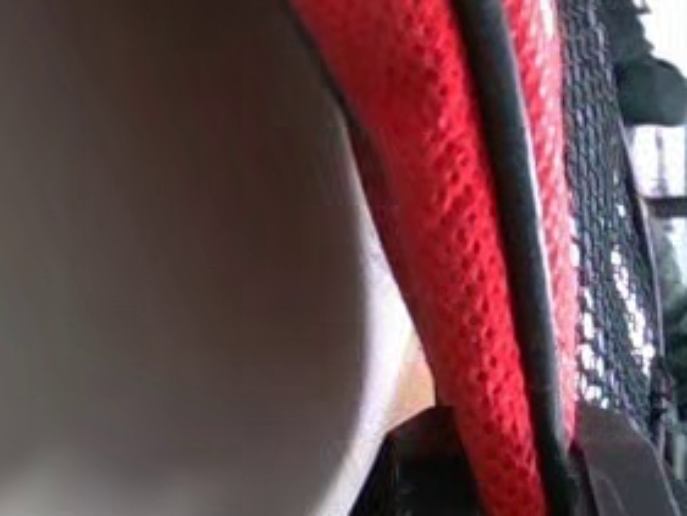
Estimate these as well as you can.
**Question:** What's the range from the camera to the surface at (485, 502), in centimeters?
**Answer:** 7.0 centimeters

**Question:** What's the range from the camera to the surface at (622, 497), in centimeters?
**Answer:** 7.0 centimeters

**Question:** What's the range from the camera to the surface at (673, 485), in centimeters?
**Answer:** 7.2 centimeters

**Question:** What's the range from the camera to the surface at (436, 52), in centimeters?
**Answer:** 6.1 centimeters

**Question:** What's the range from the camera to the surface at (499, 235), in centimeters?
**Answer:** 6.5 centimeters

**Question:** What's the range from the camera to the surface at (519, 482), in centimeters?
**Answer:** 7.0 centimeters

